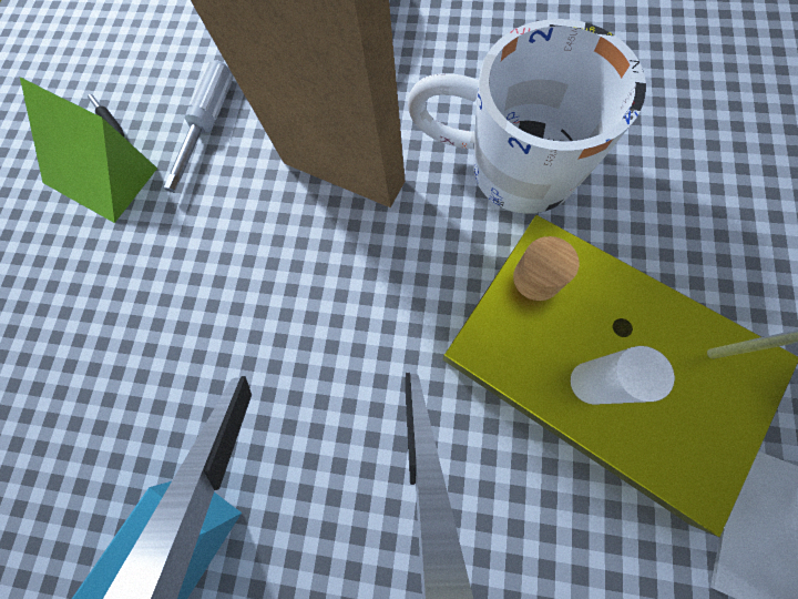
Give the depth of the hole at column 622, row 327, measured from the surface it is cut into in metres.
0.016
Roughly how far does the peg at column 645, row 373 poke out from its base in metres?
0.049
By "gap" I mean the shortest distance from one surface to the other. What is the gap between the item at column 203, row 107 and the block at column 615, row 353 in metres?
0.200
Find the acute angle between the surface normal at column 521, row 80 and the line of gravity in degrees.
86
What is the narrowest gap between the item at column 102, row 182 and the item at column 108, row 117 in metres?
0.005
